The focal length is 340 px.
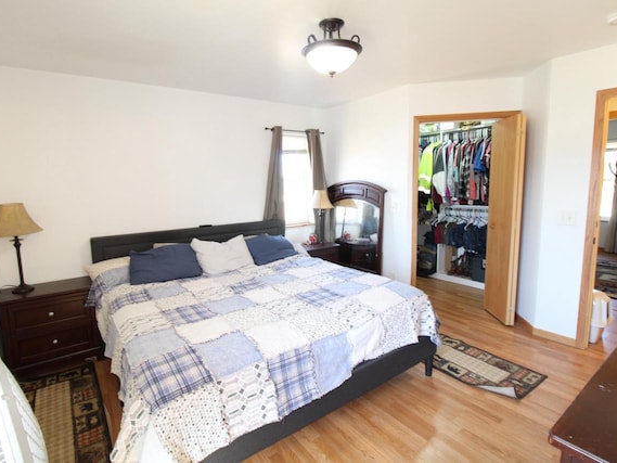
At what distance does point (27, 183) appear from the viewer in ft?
8.88

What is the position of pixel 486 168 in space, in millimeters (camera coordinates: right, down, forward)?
(2067, -734, 3994)

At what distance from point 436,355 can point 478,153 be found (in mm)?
2475

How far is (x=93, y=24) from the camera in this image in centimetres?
198

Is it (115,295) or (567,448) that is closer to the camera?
(567,448)

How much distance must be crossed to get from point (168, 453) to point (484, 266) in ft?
13.9

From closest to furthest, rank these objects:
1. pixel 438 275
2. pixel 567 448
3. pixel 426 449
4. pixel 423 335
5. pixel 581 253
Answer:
pixel 567 448
pixel 426 449
pixel 423 335
pixel 581 253
pixel 438 275

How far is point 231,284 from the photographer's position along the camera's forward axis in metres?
2.76

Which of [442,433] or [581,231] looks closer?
[442,433]

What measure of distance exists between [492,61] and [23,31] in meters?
3.42

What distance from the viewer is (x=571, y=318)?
296cm

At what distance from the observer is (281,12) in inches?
75.8

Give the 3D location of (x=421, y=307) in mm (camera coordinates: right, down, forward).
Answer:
(793, 537, 2405)

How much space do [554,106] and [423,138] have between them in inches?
86.4

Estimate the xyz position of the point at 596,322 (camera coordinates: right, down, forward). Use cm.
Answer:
(244, 77, 294)

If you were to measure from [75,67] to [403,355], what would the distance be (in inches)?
132

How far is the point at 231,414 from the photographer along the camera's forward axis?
59.0 inches

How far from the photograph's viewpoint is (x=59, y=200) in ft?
9.32

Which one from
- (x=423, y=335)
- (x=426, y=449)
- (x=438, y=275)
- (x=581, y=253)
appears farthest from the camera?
(x=438, y=275)

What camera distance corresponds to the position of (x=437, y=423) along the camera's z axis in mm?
2072

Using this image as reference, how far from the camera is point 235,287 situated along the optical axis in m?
2.68

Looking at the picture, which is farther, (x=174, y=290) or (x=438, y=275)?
(x=438, y=275)

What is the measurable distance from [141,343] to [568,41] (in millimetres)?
3482
